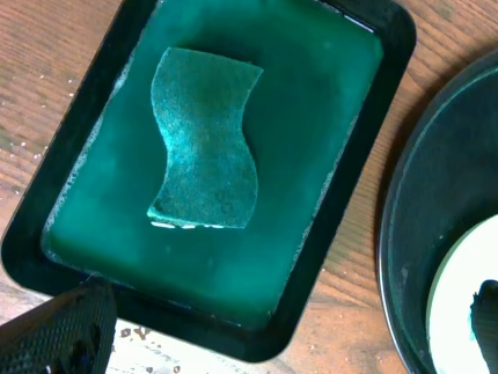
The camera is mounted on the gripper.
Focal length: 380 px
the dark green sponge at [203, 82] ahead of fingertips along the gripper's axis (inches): 7
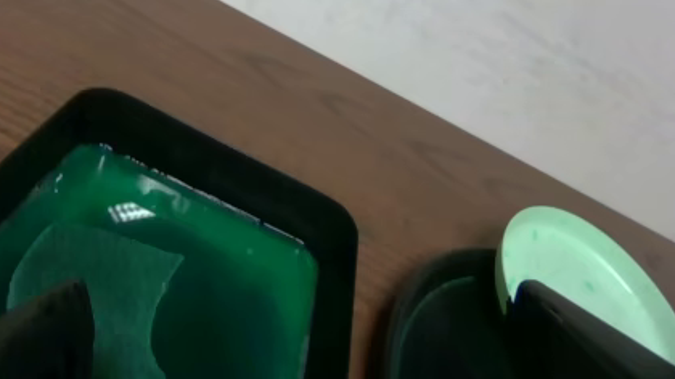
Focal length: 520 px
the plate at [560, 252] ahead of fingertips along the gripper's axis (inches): 11
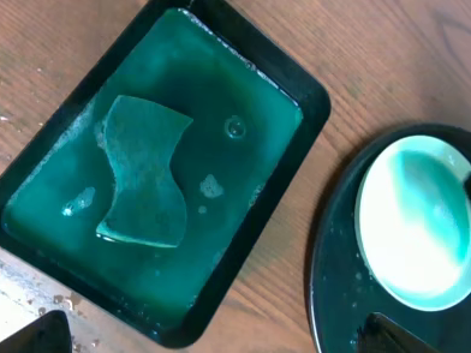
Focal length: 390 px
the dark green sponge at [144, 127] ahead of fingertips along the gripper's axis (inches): 10
